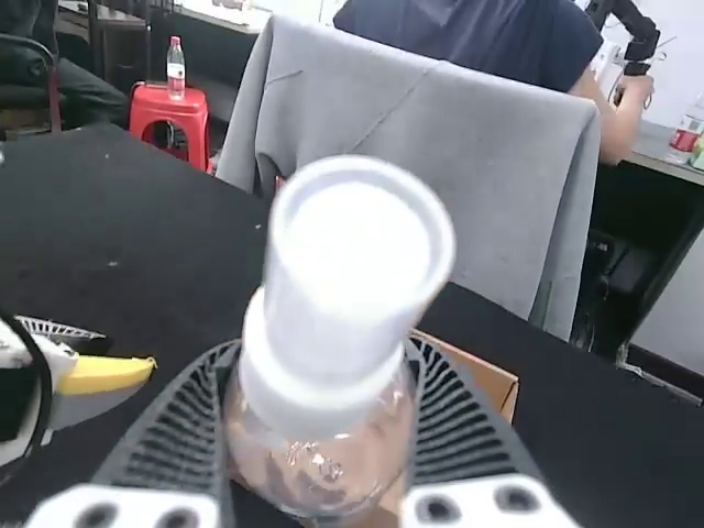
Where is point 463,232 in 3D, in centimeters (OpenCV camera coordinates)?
(15.3, -3.3, 65.2)

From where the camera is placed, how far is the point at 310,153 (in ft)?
2.314

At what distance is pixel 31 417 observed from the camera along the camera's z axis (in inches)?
7.09

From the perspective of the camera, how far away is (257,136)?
735mm

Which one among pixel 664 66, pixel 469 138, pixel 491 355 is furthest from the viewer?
pixel 664 66

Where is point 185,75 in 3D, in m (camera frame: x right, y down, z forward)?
(-0.719, -0.814, 2.229)

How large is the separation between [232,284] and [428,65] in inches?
14.00

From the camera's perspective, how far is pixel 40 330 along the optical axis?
0.247 meters

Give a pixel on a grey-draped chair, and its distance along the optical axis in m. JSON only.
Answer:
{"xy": [440, 144], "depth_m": 0.621}

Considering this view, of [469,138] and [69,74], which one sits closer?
[469,138]

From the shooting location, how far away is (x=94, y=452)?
295mm

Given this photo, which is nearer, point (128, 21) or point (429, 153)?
point (429, 153)

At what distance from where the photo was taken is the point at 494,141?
1.960 feet

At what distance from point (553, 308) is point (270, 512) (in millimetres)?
507

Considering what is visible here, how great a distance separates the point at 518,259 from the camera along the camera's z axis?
2.069 feet

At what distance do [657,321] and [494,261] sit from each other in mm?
1323

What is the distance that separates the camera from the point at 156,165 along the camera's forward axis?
62.5 centimetres

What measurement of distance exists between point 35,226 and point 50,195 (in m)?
0.064
